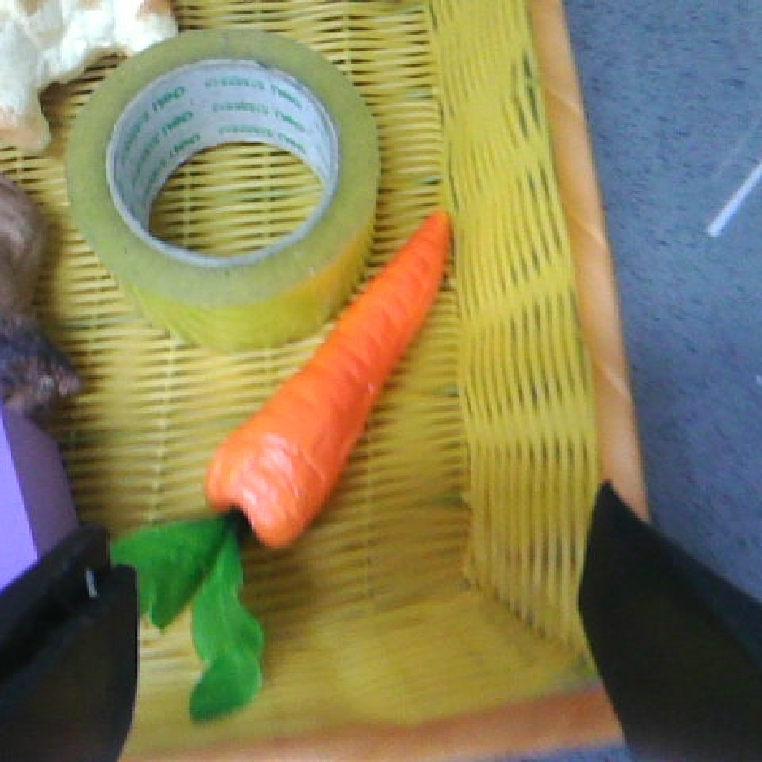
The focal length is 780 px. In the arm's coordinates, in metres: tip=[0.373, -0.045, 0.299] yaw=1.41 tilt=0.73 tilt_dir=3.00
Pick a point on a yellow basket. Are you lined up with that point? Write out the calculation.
Yellow basket: pixel (418, 615)
Where the gripper would land if it went straight down: (366, 626)
Error right in the image ≈ 0.018 m
Error up in the image ≈ 0.003 m
Image right, in the arm's axes = (cos(yaw), sin(yaw)) = (cos(1.41), sin(1.41)) = (0.160, 0.987)
Image up, in the arm's axes = (-sin(yaw), cos(yaw)) = (-0.987, 0.160)
Move = error right × image right + error up × image up = 0.018 × (0.160, 0.987) + 0.003 × (-0.987, 0.160) = (0.000, 0.018) m
Goal = tip + move = (0.373, -0.045) + (0.000, 0.018) = (0.373, -0.027) m
Length of the move = √(0.000² + 0.018²) = 0.018 m
Lined up (within 0.02 m)? 0.018 < 0.02, so yes
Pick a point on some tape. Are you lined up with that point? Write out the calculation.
Tape: pixel (200, 91)
Where the gripper would land if it went straight down: (366, 626)
Error right in the image ≈ -0.056 m
Error up in the image ≈ 0.191 m
Image right, in the arm's axes = (cos(yaw), sin(yaw)) = (cos(1.41), sin(1.41)) = (0.160, 0.987)
Image up, in the arm's axes = (-sin(yaw), cos(yaw)) = (-0.987, 0.160)
Move = error right × image right + error up × image up = -0.056 × (0.160, 0.987) + 0.191 × (-0.987, 0.160) = (-0.197, -0.025) m
Goal = tip + move = (0.373, -0.045) + (-0.197, -0.025) = (0.176, -0.070) m
Length of the move = √((-0.197)² + (-0.025)²) = 0.199 m
Lined up (within 0.02 m)? 0.199 ≥ 0.02, so no
